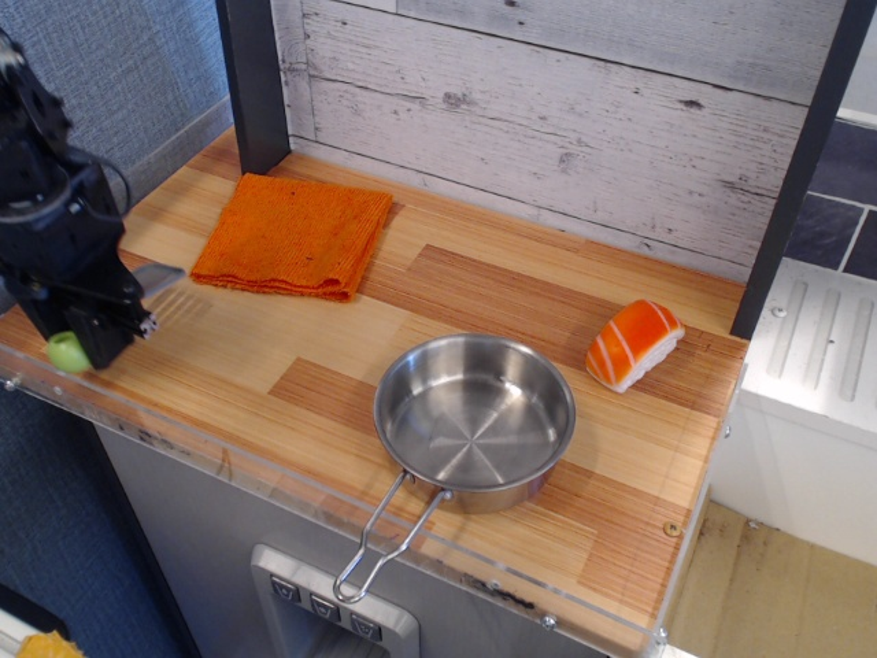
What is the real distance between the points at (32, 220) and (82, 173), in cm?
3.4
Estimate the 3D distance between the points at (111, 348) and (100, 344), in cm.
2.1
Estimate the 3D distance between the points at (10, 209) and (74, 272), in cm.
4.7
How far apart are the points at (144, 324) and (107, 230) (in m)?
0.051
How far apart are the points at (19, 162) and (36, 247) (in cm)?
4.6
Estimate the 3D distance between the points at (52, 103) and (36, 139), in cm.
2.0
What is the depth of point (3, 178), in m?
0.352
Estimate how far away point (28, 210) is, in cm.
36.2
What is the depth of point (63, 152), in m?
0.370
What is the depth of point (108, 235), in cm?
41.4
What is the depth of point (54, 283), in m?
0.397
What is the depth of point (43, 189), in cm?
36.2
